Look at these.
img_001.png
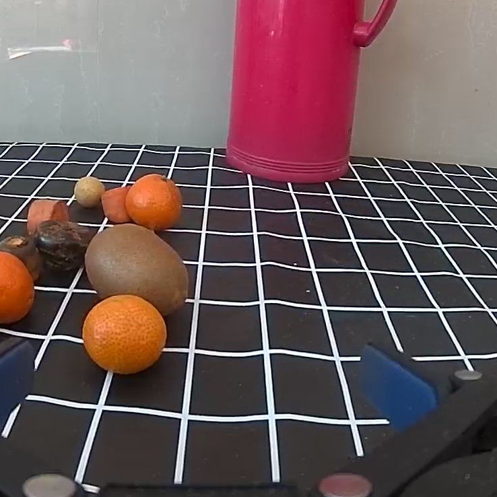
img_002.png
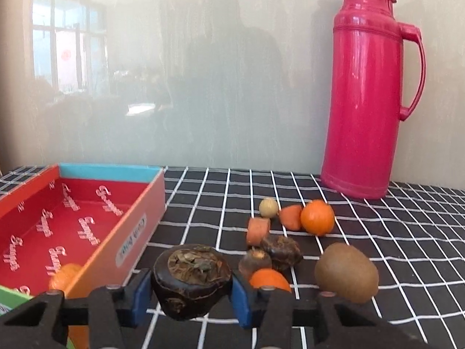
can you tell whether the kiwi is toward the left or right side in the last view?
Right.

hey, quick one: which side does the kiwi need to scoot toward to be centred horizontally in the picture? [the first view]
Right.

